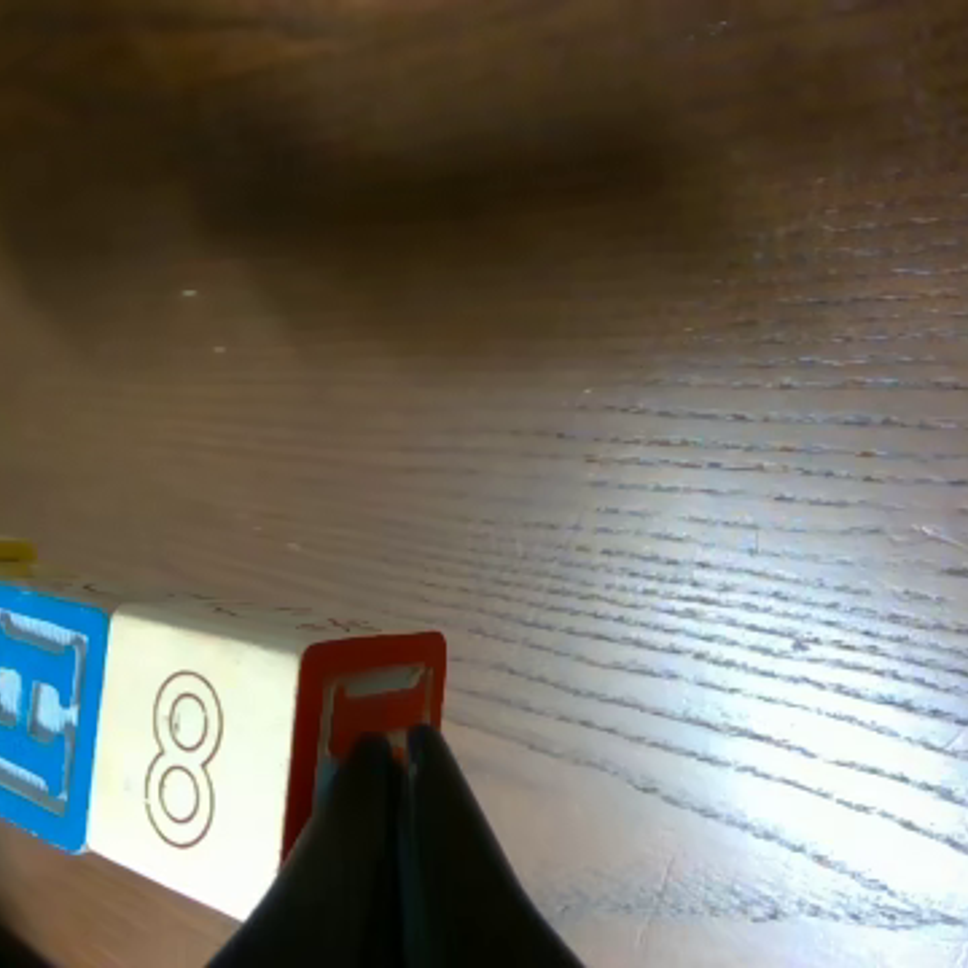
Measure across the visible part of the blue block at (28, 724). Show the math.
Physical size ≈ 2.9 cm
Opposite edges: (17, 823), (43, 593)
Apparent size = √((43 - 17)² + (823 - 593)²) = 231 px
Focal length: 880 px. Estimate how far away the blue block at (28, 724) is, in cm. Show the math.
Depth = focal length · physical size / apparent size = 880 · 2.9 / 231 = 11.0 cm
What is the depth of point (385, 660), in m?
0.097
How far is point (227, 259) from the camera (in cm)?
22.9
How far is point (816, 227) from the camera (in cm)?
14.7
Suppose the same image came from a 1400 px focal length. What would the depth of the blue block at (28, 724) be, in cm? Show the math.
Depth = focal length · physical size / apparent size = 1400 · 2.9 / 231 = 17.6 cm
